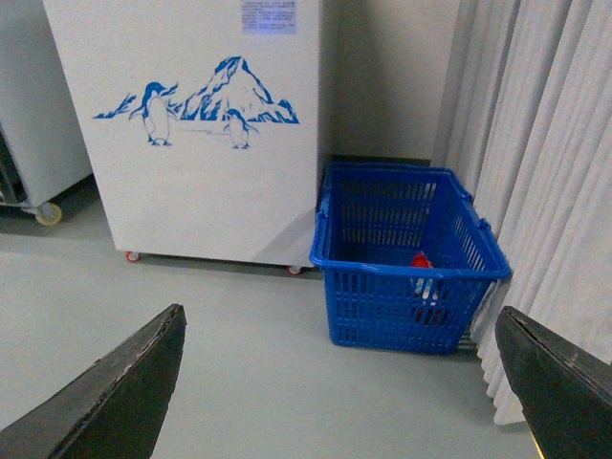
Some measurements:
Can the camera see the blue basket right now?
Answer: Yes
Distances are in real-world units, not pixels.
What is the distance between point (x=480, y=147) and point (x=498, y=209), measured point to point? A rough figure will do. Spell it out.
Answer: Seventeen centimetres
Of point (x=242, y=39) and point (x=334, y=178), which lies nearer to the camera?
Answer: Point (x=242, y=39)
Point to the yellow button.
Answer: Yellow button not found
